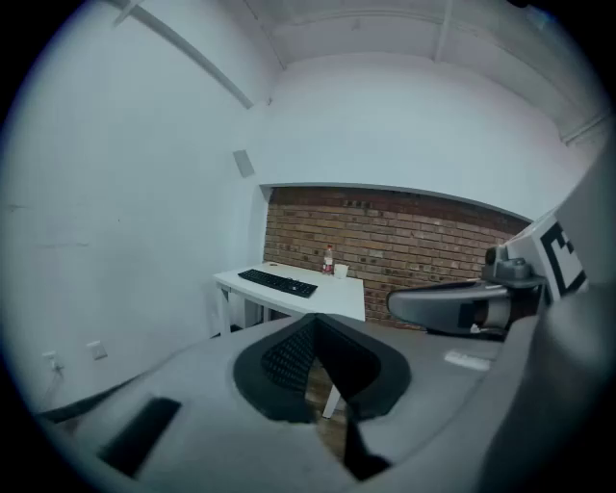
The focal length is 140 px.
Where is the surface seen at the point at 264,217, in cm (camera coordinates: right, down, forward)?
(-41.8, -25.8, 125.9)

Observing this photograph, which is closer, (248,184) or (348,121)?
(348,121)

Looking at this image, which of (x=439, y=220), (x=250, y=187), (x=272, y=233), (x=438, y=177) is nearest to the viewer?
(x=438, y=177)

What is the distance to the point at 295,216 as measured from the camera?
3.917 feet

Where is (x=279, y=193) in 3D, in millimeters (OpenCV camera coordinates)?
(-278, -471, 1240)

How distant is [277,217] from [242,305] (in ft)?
2.769

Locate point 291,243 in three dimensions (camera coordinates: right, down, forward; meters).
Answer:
(-0.165, -0.022, 1.210)

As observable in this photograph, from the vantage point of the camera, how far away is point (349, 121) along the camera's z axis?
86.6cm

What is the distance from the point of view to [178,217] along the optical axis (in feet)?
2.271

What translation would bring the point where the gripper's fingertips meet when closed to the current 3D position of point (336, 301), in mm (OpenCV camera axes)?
(108, 203, 523)

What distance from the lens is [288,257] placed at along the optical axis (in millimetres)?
1219

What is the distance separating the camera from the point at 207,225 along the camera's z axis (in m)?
0.891

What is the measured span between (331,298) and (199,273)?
35.45 inches

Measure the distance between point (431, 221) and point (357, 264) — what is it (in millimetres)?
636

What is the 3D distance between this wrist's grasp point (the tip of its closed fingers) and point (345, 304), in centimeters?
56.1

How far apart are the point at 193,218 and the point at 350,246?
1107 mm

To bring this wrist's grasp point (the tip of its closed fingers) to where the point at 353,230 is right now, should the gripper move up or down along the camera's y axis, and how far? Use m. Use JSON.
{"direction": "up", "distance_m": 0.166}

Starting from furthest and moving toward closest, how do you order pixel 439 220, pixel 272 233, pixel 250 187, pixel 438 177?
1. pixel 272 233
2. pixel 250 187
3. pixel 439 220
4. pixel 438 177

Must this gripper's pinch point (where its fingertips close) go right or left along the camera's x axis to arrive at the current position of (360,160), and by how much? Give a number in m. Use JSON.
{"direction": "right", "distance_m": 0.325}

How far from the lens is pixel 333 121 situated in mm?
899

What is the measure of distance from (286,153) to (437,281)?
4.951 feet

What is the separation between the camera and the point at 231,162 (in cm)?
96.9

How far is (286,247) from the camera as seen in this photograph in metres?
1.223

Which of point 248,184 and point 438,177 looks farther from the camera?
point 248,184

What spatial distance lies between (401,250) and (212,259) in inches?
54.36

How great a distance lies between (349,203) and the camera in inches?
41.56

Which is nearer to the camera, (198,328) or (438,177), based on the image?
(438,177)
